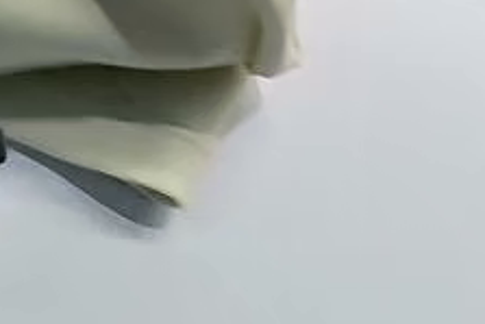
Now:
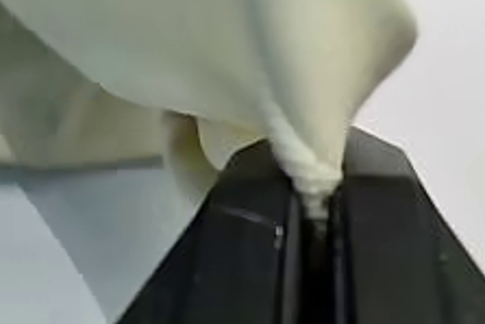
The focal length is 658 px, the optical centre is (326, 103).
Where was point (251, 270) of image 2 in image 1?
on the gripper
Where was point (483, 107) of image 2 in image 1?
out of view
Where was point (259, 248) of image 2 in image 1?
on the gripper
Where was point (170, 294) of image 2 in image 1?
on the gripper
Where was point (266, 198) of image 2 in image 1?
on the gripper
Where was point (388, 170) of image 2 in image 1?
on the gripper
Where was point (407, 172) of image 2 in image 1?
on the gripper
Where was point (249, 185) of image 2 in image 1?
on the gripper
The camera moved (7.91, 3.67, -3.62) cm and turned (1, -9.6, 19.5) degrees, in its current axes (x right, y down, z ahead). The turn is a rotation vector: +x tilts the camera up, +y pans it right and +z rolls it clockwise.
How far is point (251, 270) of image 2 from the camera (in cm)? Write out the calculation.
In image 1: it moves with the camera, so can't triangulate
Depth by eye ≈ 6.4 cm
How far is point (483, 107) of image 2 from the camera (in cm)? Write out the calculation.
In image 1: out of view, so can't triangulate
Depth by eye ≈ 25.4 cm
